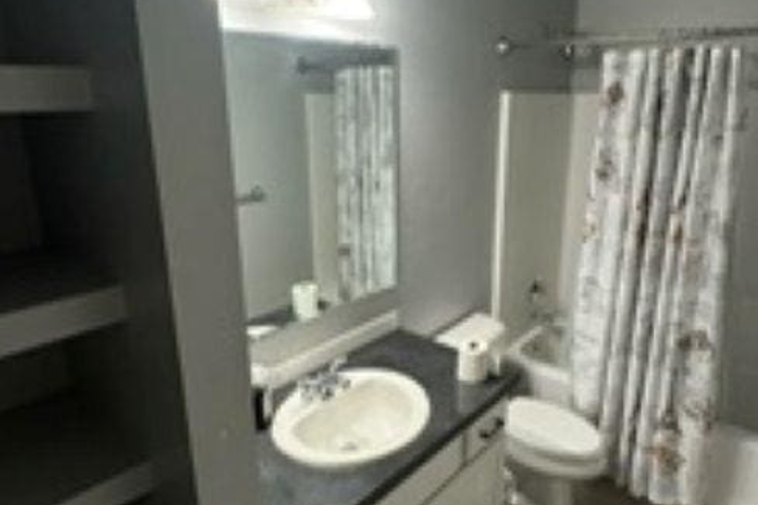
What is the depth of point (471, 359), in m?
1.713
